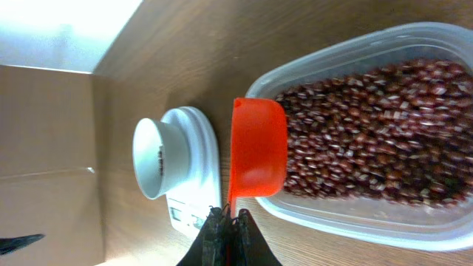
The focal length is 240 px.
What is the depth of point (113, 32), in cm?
72.0
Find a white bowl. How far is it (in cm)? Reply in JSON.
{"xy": [165, 136], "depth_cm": 32.9}
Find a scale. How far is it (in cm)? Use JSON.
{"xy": [191, 198], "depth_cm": 38.8}
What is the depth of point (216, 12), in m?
0.358
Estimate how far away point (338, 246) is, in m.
0.228
